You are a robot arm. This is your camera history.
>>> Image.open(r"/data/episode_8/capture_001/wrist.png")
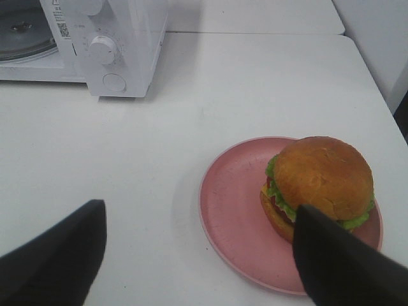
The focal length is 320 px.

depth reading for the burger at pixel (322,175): 30 centimeters.
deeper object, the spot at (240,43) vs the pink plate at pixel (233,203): The spot at (240,43).
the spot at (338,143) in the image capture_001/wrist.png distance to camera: 32 centimeters.
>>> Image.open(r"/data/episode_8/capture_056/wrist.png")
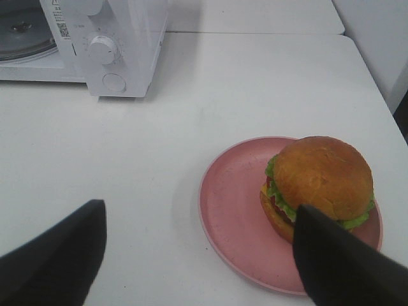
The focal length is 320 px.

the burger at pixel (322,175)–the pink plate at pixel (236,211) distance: 12 centimeters.
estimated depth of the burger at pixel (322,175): 30 centimeters.
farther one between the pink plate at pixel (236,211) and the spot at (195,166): The spot at (195,166).
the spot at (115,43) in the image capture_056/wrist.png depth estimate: 45 centimeters.
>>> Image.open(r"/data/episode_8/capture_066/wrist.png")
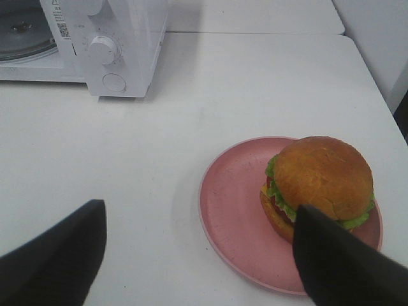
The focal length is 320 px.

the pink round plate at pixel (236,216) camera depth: 37 centimeters.
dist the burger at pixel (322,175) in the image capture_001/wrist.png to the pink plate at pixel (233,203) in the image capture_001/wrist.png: 12 centimeters.
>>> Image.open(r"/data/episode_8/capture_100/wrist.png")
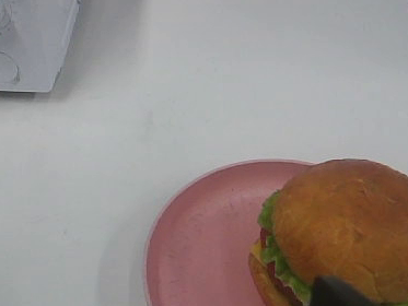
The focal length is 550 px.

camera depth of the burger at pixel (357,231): 30 centimeters.
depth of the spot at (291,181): 34 centimeters.
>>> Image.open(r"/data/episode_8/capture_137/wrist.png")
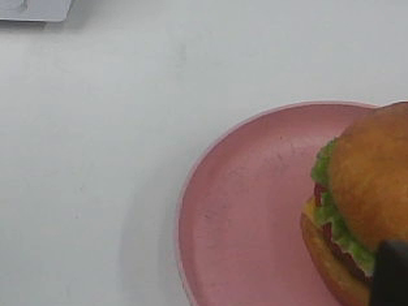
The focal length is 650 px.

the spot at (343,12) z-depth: 54 centimeters.
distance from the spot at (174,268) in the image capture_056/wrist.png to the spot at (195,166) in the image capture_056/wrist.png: 14 centimeters.
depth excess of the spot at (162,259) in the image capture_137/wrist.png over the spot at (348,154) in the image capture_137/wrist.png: 8 centimeters.
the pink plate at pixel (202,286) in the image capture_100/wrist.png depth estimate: 37 centimeters.
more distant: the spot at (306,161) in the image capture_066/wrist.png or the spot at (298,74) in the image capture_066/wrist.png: The spot at (298,74) in the image capture_066/wrist.png.
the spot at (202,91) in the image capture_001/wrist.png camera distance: 55 centimeters.
